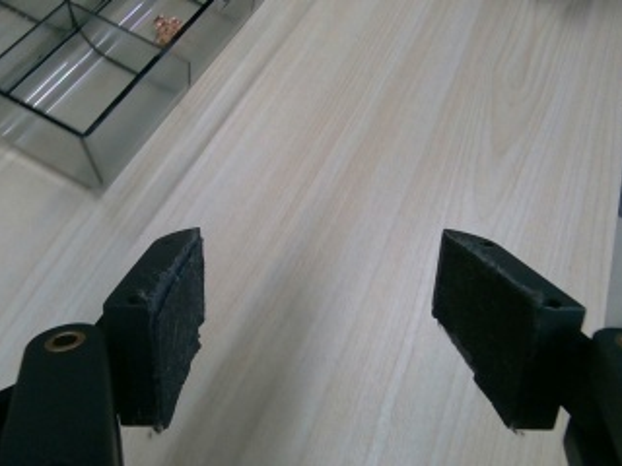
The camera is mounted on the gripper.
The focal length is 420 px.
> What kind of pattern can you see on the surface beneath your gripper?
It has a streaky wood-grain pattern.
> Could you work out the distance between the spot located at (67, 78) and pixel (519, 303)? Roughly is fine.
about 203 mm
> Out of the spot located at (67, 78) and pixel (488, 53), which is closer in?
the spot located at (67, 78)
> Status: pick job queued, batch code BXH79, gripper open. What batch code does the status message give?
BXH79
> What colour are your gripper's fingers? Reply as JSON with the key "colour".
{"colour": "black"}
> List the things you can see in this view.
I can see my two gripper fingers, a wood-look surface, and a clear compartmented container with a small copper-coloured item in it.
